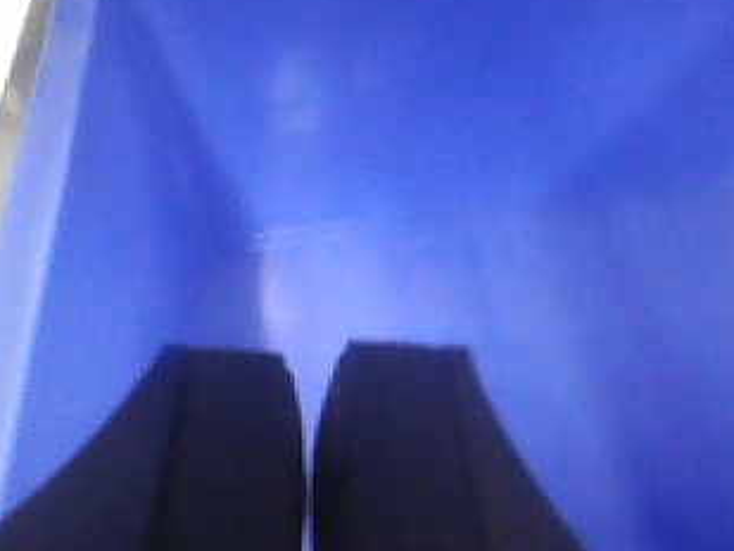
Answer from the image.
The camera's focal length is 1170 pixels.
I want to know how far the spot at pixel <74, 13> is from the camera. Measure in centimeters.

41.0 cm.

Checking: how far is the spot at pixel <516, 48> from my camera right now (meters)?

0.494 m.

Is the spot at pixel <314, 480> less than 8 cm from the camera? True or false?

False.

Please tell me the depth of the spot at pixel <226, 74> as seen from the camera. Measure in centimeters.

48.9 cm.

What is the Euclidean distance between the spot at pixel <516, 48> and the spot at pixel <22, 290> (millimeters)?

263 mm.

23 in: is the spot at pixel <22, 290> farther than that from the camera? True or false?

False.

